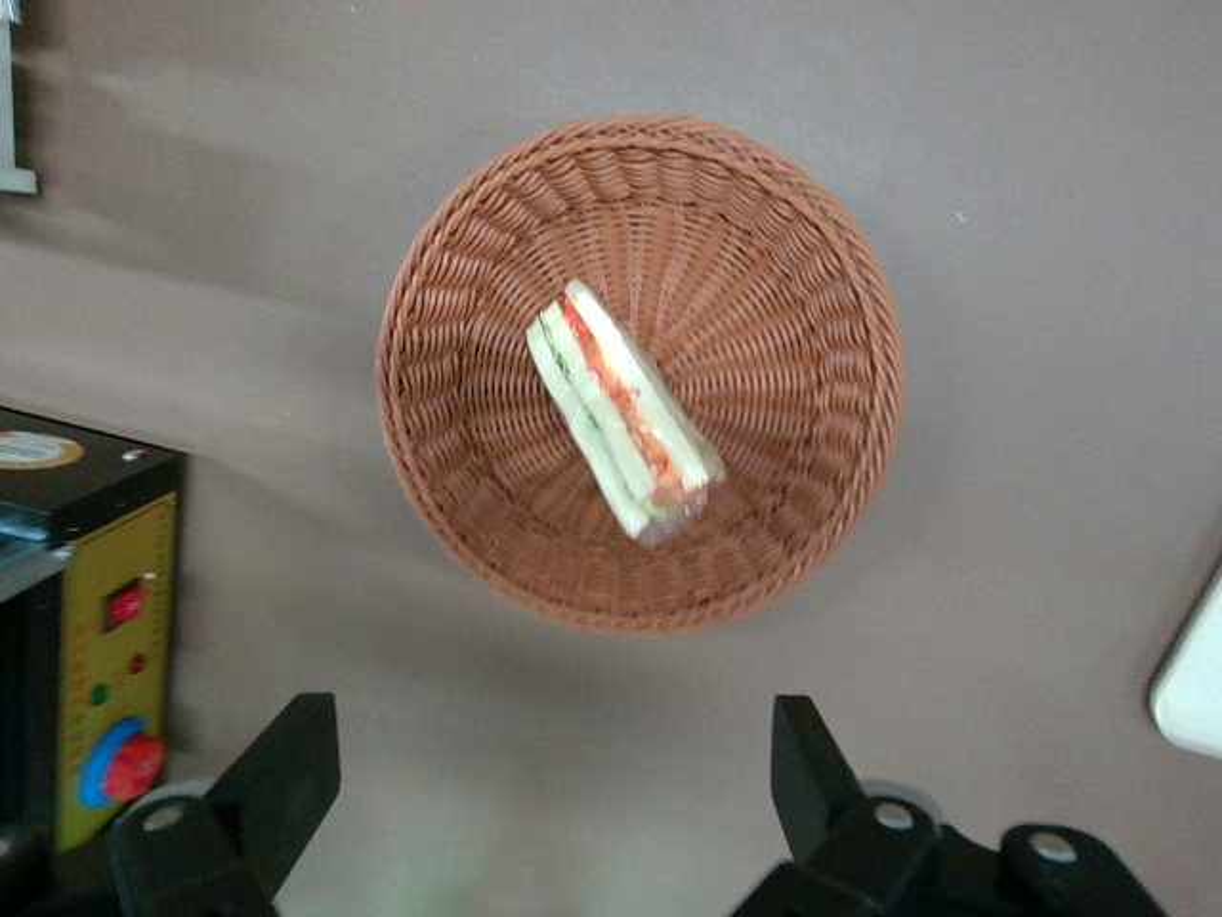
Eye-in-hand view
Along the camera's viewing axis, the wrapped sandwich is 362 mm out.
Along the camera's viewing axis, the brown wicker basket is 441 mm out.
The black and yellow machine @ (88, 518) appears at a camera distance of 413 mm.
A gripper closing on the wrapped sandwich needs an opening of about 54 mm.
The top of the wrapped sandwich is 123 mm above the table.
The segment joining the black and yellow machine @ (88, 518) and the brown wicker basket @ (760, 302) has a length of 404 mm.
